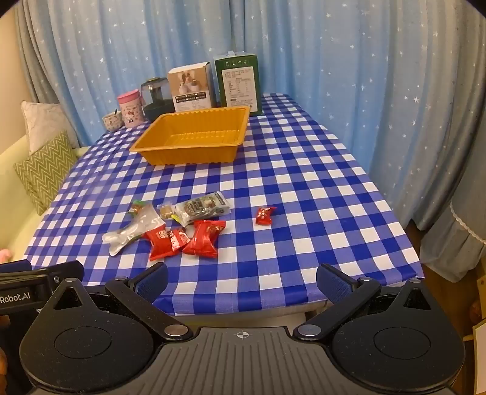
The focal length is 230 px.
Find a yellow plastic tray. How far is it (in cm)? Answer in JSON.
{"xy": [201, 136], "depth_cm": 61.0}
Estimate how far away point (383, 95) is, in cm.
80.9
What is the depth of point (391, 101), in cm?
79.0
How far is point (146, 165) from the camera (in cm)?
54.4
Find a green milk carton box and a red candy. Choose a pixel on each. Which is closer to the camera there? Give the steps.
Green milk carton box: at (237, 70), depth ≈ 58.2 cm
Red candy: at (264, 213), depth ≈ 35.5 cm
Depths: 35.5 < 58.2
Answer: red candy
